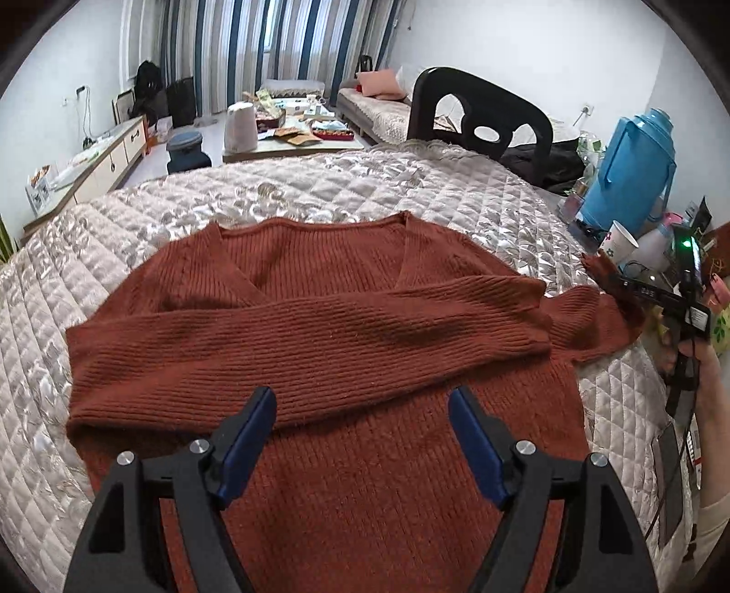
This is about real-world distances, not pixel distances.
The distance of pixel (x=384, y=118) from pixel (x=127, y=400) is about 7 feet.
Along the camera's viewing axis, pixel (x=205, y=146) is 6 feet out.
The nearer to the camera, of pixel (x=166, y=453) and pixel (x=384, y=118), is pixel (x=166, y=453).
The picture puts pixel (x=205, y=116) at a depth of 8 feet.
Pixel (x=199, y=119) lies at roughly 8 feet from the camera.
